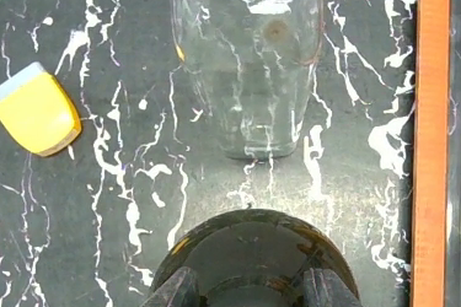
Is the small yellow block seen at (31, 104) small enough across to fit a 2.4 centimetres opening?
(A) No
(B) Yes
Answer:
(A) No
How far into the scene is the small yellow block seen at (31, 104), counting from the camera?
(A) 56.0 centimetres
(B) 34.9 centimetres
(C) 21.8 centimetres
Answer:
(B) 34.9 centimetres
